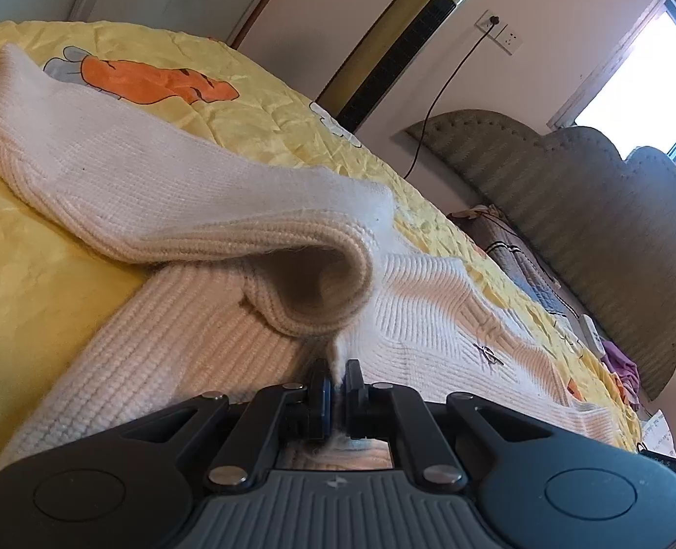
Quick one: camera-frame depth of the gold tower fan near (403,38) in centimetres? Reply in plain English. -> That's 69.0 cm.
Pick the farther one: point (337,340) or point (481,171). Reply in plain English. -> The farther one is point (481,171).
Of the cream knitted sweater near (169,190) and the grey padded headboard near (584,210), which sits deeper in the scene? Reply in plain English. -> Probably the grey padded headboard.
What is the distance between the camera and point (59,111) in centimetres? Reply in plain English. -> 15.4 cm, roughly.
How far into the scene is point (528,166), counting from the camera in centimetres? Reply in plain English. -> Roughly 116.7 cm.
